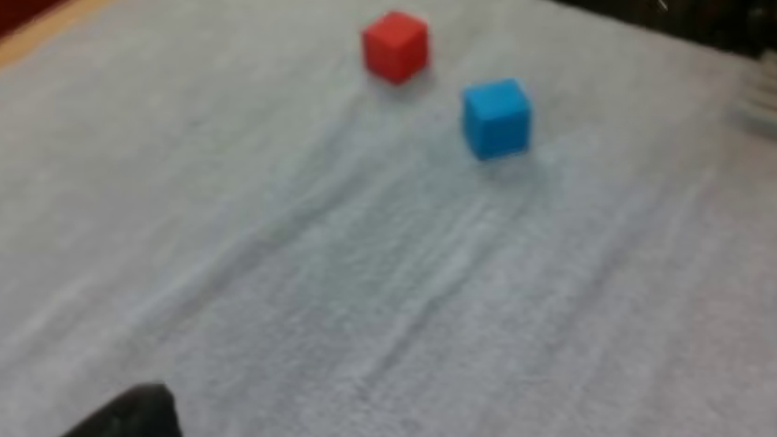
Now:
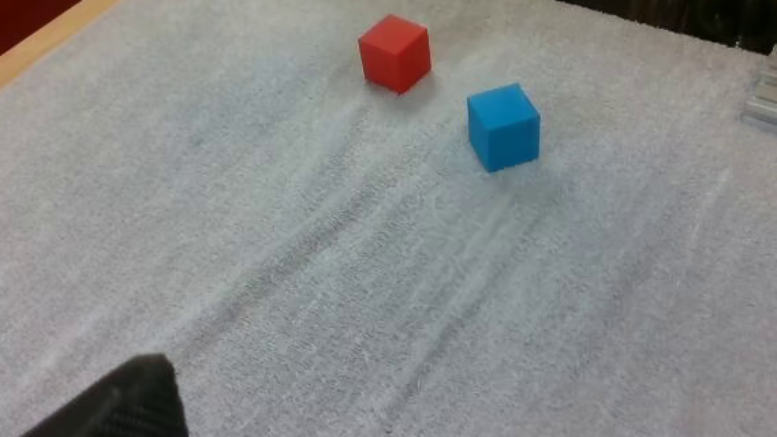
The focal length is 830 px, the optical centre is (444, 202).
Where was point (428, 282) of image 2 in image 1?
[412, 261]
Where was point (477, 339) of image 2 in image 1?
[457, 316]
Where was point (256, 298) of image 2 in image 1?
[243, 270]
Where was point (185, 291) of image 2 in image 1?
[175, 261]
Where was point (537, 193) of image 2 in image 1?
[524, 182]
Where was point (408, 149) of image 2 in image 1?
[401, 137]
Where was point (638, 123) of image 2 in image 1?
[627, 120]
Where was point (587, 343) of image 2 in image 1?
[565, 323]
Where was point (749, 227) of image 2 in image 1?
[730, 221]
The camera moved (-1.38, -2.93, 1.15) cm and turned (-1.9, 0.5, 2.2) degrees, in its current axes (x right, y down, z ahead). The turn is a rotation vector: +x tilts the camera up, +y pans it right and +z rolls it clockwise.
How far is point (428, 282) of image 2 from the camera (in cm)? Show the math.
In image 1: (412, 261)
Lens distortion: small
Corrected for the turn = (412, 261) rotated by (1.9, -0.5, -2.2) degrees = (407, 235)
Shift in y = 235 − 282 = -47 px
Pixels from centre = 235 − 202 = 33 px
Depth = (focal length × move down − pixels from centre × move ahead) / shift = (830 × (-2.93) − 33 × 1.15) / (-47) = (-2431.9 − 37.95) / (-47) = -2469.85 / (-47) = 52.5 cm
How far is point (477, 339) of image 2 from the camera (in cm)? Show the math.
In image 1: (457, 316)
Lens distortion: small
Corrected for the turn = (457, 316) rotated by (1.9, -0.5, -2.2) degrees = (454, 288)
Shift in y = 288 − 339 = -51 px
Pixels from centre = 288 − 202 = 86 px
Depth = (focal length × move down − pixels from centre × move ahead) / shift = (830 × (-2.93) − 86 × 1.15) / (-51) = (-2431.9 − 98.9) / (-51) = -2530.8 / (-51) = 49.6 cm
